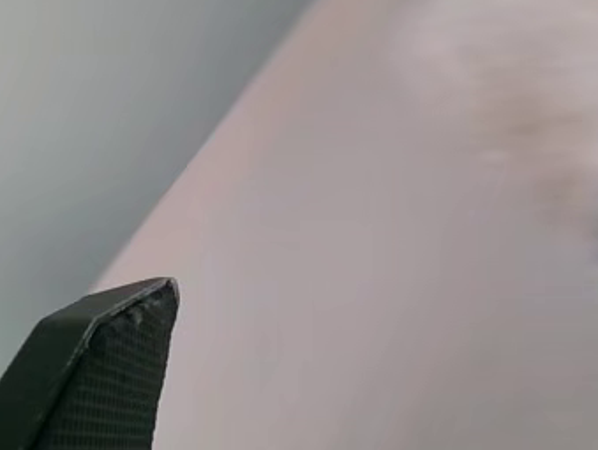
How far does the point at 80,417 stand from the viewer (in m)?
0.069

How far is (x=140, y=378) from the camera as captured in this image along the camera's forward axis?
0.290 ft

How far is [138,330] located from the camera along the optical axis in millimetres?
89

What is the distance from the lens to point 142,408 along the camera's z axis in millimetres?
89

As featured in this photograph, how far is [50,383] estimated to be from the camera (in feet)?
0.221

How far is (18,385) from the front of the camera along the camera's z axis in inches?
2.69

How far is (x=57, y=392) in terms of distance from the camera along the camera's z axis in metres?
0.067
